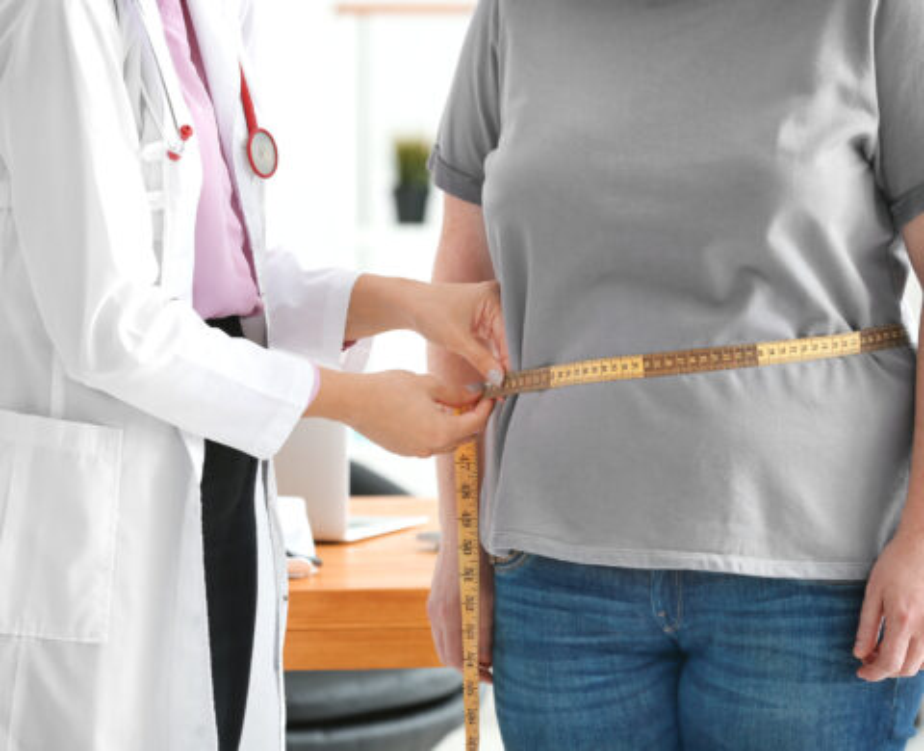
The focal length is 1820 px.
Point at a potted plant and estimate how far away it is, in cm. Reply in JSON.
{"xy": [412, 180], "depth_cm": 373.7}
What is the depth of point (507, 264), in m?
1.346
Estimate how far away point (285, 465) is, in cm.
207.7
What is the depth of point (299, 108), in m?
3.657
